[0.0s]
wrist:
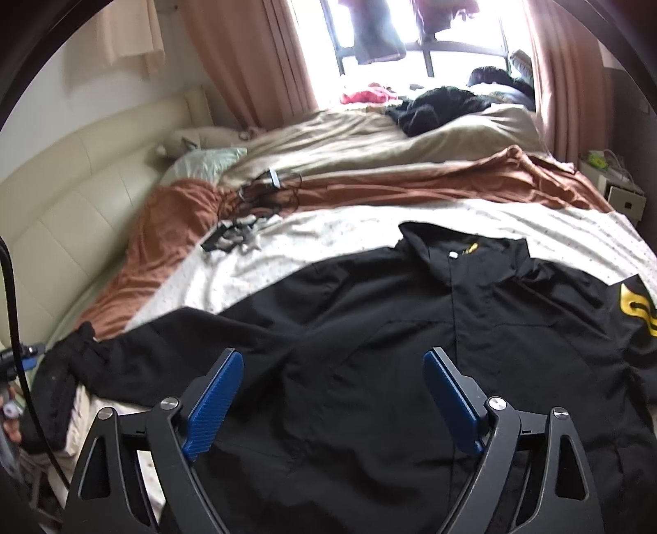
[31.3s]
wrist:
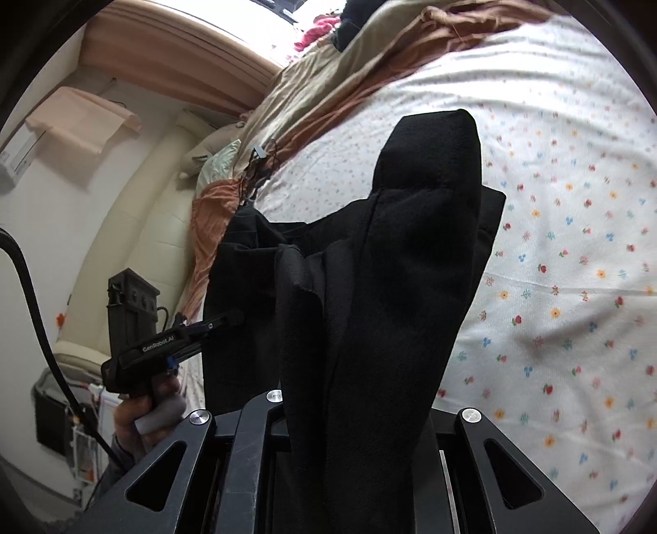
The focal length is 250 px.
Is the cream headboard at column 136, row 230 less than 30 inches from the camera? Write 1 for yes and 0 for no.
0
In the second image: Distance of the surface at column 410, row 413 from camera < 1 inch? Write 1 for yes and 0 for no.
0
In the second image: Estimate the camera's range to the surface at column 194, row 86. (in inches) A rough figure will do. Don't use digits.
forty-three inches
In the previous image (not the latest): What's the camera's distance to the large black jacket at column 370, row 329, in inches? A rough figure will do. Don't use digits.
twelve inches
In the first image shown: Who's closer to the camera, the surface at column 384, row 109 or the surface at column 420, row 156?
the surface at column 420, row 156
